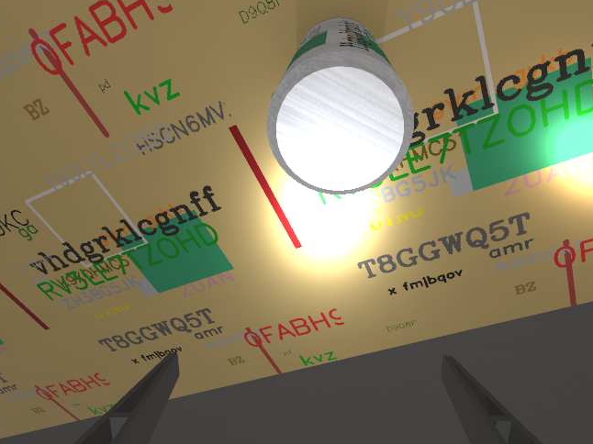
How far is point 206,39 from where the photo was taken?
25.0cm

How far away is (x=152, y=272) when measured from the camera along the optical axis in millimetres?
361

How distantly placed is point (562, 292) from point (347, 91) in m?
0.31

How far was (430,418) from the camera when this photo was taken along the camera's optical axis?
154.1 centimetres

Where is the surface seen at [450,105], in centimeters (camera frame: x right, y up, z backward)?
(10.3, 7.8, -25.7)

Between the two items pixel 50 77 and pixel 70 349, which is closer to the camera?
pixel 50 77

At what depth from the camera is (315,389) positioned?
1.50 metres

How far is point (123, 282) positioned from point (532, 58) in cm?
37.3

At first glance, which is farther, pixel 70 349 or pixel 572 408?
pixel 572 408

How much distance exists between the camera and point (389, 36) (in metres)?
0.24

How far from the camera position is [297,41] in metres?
0.24

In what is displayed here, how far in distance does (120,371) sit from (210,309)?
15.9 centimetres

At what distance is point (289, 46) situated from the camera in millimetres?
247

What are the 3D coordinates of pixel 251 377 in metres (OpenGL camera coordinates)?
(-0.050, -0.173, -0.432)

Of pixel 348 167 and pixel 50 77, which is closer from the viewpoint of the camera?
pixel 348 167

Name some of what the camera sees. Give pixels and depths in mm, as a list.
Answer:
- can (340, 111): 132 mm

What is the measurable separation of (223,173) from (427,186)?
155 millimetres

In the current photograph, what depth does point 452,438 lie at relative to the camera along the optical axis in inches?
63.01
